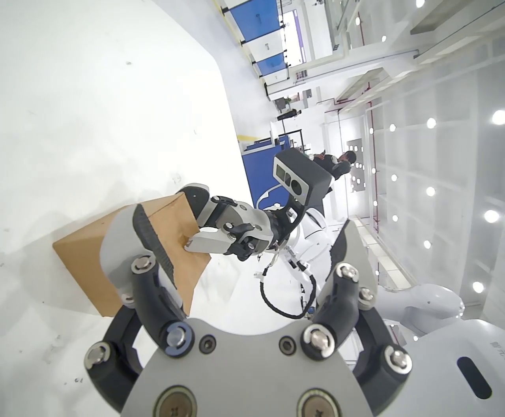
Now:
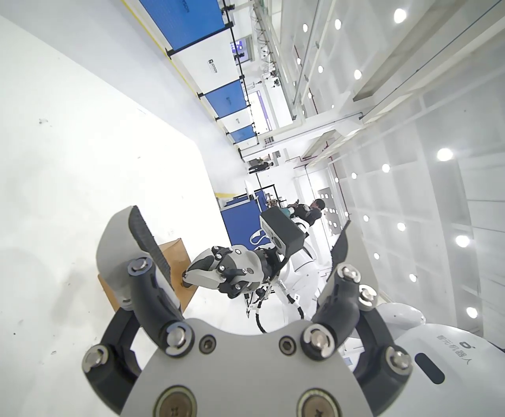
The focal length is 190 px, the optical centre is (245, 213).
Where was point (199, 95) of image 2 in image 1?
[223, 10]
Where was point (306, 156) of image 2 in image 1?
[342, 99]
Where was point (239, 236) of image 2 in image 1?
[259, 184]
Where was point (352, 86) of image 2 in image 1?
[412, 15]
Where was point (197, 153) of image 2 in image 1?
[217, 73]
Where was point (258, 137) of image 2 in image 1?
[289, 70]
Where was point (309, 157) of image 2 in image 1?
[345, 100]
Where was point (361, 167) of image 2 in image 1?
[403, 119]
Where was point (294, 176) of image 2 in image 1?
[323, 122]
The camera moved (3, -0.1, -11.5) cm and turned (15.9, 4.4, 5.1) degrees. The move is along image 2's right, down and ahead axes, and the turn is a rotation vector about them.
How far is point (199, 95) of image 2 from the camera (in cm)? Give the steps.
Match in image 1: (223, 10)
Lens distortion: too large to triangulate
Estimated depth: about 419.3 cm
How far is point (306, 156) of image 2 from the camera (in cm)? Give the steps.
Match in image 1: (342, 99)
Lens distortion: small
Corrected for the turn = (342, 99) rotated by (-15.9, -4.4, -5.1) degrees = (308, 158)
Shift in x = 308 - 306 = 2 px, too small to triangulate
Estimated depth: about 673.7 cm
